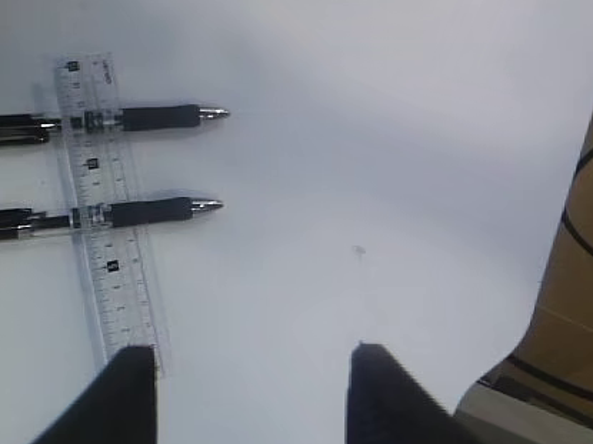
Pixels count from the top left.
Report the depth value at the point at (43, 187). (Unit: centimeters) 32.8 centimeters
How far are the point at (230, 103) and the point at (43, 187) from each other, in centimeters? 10.3 centimeters
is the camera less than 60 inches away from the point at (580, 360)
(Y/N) Y
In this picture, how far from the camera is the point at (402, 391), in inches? 4.0 inches
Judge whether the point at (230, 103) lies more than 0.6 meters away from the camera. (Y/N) N
